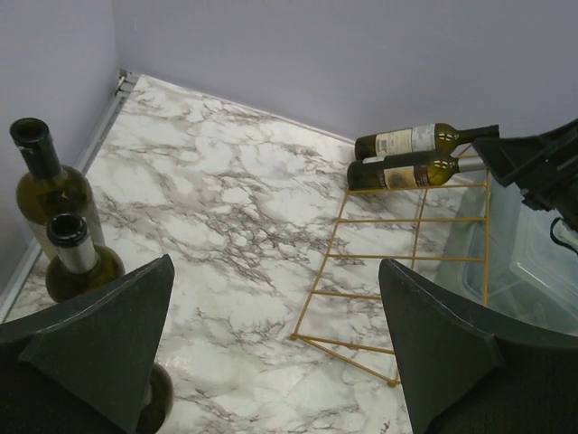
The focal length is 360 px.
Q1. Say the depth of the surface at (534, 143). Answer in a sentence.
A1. The surface at (534, 143) lies at roughly 401 mm from the camera.

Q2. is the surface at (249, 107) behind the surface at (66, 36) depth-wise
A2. Yes.

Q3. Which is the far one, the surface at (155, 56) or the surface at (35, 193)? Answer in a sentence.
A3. In terms of distance to the camera, between the surface at (155, 56) and the surface at (35, 193) the larger belongs to the surface at (155, 56).

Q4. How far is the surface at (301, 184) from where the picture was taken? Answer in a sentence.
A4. Relative to the camera, the surface at (301, 184) sits at a depth of 768 mm.

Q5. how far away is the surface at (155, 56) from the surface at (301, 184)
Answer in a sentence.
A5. In the real scene, the surface at (301, 184) and the surface at (155, 56) are separated by 415 mm, point to point.

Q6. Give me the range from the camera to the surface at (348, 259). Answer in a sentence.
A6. In camera coordinates, the surface at (348, 259) has a depth of 710 mm.

